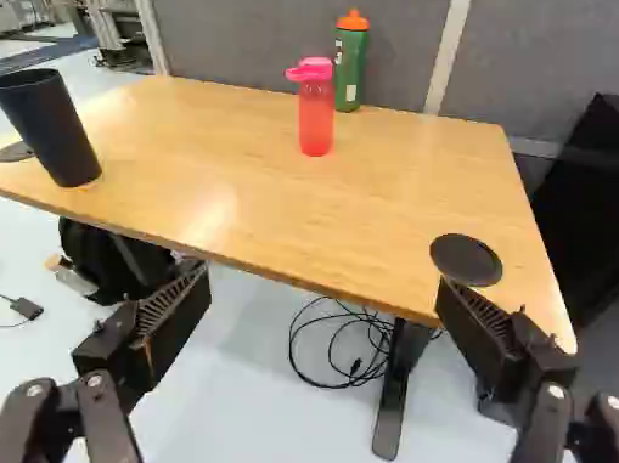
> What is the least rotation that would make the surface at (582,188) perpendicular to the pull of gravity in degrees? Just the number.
87
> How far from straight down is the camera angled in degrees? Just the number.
45
